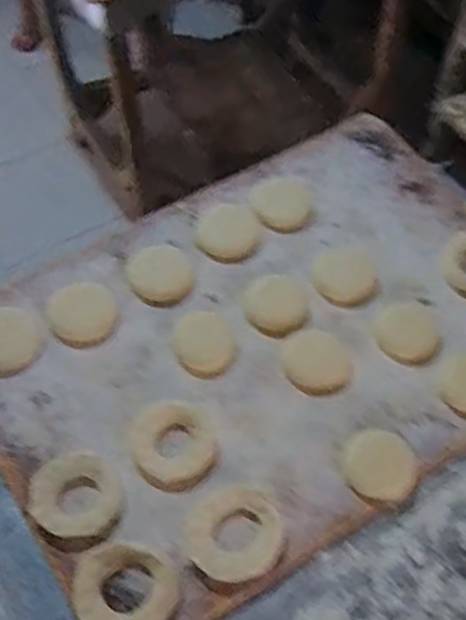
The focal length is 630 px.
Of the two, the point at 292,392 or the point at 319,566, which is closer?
the point at 319,566

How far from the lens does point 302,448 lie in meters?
0.589

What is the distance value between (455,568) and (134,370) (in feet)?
1.187

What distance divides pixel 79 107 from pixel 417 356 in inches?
74.85

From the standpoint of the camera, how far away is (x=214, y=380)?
633 millimetres

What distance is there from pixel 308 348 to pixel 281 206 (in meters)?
0.182

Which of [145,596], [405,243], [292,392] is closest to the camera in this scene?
[145,596]

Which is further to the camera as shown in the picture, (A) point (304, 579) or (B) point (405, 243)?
(B) point (405, 243)

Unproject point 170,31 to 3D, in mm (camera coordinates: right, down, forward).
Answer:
(-211, -961, 2417)

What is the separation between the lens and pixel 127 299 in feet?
2.255

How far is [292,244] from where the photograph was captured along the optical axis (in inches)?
29.31

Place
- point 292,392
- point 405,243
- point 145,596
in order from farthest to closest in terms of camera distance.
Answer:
point 405,243
point 292,392
point 145,596

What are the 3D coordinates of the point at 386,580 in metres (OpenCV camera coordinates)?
(0.137, 0.241, 0.523)

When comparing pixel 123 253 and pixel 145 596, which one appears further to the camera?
pixel 123 253

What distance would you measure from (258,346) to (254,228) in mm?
151

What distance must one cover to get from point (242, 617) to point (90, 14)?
135.4 centimetres

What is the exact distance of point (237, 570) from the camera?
0.522 m

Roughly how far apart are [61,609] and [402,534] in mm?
308

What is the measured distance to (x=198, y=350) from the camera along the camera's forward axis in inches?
25.52

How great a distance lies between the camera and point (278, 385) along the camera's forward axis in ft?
2.063

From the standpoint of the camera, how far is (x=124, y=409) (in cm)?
61.5

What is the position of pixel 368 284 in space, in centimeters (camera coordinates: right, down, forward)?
(15.0, -2.6, 69.6)

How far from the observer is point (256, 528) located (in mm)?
542
